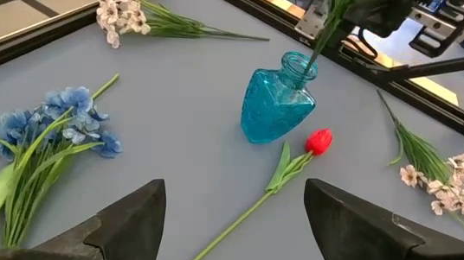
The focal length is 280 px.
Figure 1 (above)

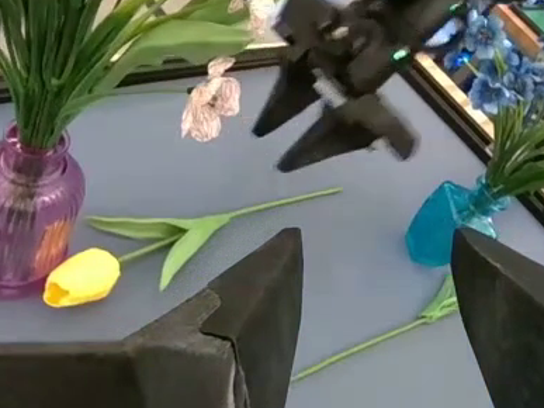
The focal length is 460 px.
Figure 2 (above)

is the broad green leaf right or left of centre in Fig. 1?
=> Left
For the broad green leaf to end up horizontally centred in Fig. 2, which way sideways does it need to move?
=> Right
